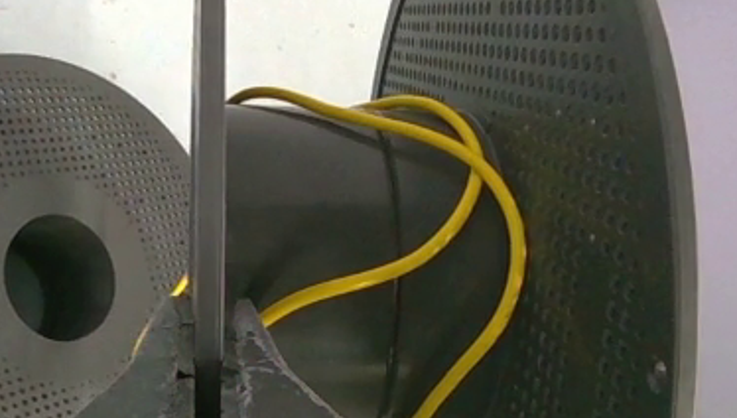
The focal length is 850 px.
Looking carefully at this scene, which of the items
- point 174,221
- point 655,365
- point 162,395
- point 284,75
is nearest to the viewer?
point 162,395

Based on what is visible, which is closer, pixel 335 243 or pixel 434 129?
pixel 335 243

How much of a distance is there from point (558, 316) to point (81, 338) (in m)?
0.247

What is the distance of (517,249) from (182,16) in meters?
0.415

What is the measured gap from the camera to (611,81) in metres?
0.141

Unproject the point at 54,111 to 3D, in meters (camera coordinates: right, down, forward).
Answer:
(-0.139, -0.043, 0.358)

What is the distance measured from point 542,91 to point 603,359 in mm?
51

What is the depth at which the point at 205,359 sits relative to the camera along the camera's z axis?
0.108 meters

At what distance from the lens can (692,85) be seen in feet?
3.065

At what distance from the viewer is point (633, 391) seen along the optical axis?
130 millimetres

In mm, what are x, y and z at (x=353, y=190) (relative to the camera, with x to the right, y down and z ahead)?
(-4, -4, 179)

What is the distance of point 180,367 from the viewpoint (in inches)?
4.14

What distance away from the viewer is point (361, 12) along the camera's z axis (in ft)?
2.285

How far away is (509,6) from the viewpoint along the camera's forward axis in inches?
6.94

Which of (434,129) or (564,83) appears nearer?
(564,83)

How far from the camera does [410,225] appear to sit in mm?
183

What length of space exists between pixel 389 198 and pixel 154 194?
0.234 metres

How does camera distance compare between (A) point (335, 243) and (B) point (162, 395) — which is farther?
(A) point (335, 243)

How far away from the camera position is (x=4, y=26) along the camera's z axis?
42.3cm

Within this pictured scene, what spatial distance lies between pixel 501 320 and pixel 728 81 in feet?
2.716

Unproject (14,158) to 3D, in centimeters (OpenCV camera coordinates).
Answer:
(-14.8, -2.1, 33.6)

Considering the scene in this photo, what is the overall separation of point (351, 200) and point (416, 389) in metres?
0.041

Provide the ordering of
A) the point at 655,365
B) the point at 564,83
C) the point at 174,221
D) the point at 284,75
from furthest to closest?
the point at 284,75, the point at 174,221, the point at 564,83, the point at 655,365
